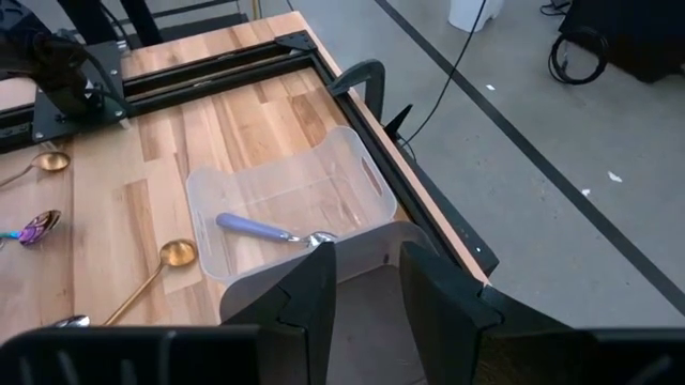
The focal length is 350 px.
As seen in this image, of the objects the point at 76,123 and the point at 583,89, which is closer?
the point at 76,123

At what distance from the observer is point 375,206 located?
426 mm

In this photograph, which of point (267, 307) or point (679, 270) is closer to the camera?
point (267, 307)

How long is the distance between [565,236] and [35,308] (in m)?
1.542

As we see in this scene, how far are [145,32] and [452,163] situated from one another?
1.341 metres

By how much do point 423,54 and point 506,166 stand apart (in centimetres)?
86.6

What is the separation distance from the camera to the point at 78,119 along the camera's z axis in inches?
19.83

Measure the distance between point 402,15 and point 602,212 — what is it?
161.7cm

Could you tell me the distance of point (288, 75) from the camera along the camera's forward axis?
58.8 cm

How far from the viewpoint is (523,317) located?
62 millimetres

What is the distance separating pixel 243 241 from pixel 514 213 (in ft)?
4.191

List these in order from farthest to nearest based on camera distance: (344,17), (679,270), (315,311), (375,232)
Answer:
(344,17) > (679,270) > (375,232) > (315,311)

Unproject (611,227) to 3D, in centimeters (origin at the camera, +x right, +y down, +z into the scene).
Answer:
(107.5, 13.3, 136.2)

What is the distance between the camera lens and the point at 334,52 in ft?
6.552

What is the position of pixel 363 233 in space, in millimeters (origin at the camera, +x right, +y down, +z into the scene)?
(22, 38, 331)

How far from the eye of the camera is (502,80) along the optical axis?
185.7 centimetres

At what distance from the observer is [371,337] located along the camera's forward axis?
35.3cm

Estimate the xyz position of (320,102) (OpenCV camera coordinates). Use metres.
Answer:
(-0.030, -0.145, 0.550)

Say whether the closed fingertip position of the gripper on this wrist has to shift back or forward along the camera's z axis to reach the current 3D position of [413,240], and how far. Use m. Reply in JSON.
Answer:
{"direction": "forward", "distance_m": 0.235}

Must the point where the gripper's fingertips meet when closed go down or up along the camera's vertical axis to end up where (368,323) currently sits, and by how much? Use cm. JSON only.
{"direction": "down", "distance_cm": 11.6}

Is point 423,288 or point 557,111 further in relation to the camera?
point 557,111

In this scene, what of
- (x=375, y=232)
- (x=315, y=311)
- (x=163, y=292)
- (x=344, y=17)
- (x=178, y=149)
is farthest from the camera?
(x=344, y=17)

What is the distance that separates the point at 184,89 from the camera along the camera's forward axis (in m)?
0.547

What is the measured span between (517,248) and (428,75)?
41.10 inches

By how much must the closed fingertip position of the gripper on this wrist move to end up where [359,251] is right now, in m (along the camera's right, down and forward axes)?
(0.009, 0.040, 0.243)

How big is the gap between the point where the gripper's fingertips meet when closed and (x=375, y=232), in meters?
0.231

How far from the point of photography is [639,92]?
181.6 centimetres
